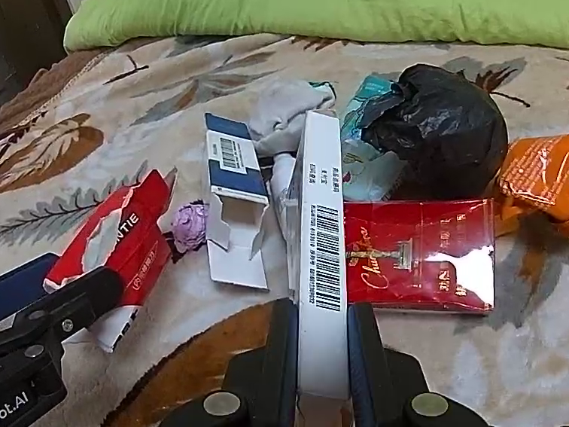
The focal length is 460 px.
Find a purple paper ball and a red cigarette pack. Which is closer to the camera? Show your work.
Purple paper ball: at (192, 224), depth ≈ 27.9 cm
Red cigarette pack: at (423, 266), depth ≈ 21.1 cm
Comparison: 21.1 < 27.9
Answer: red cigarette pack
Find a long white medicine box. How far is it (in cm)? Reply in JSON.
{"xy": [324, 232], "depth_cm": 14.5}
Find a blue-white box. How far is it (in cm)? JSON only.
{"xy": [235, 164], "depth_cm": 27.2}
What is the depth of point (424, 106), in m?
0.20
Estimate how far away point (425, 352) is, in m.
0.20
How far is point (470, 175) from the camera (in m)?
0.21
